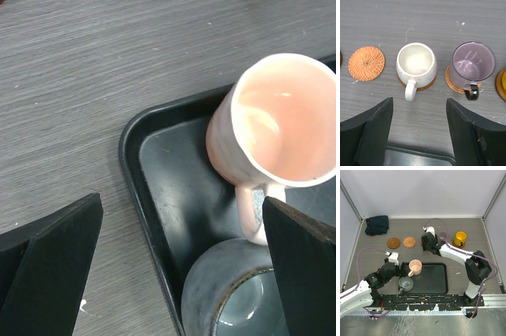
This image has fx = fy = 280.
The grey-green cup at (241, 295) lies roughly 13 cm from the fingertips.
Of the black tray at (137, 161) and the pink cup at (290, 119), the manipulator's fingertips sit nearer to the black tray.
